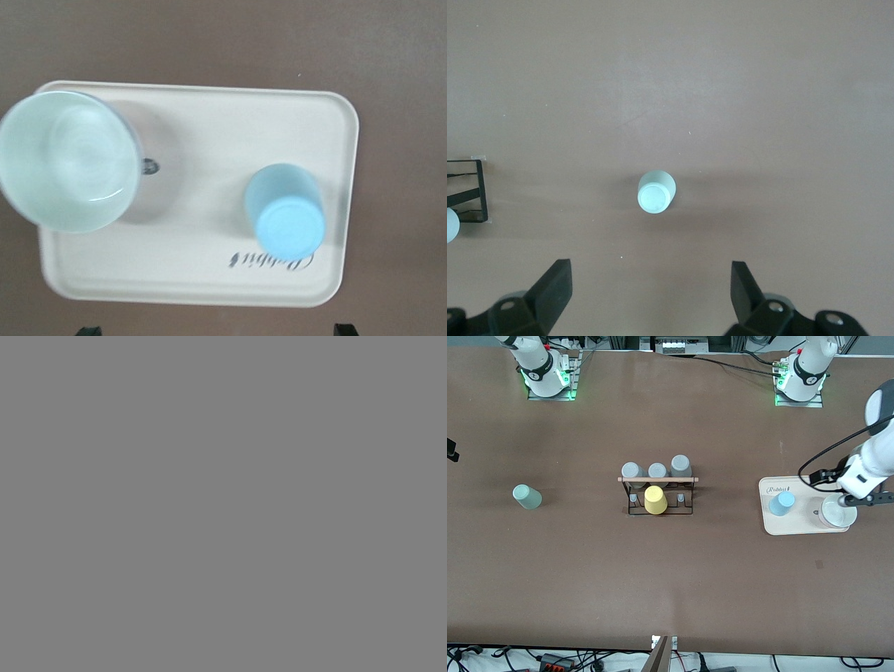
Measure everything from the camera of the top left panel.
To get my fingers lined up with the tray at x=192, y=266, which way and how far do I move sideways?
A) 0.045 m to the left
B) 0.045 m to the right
A
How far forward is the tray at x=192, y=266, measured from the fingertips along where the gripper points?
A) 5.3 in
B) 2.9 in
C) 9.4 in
C
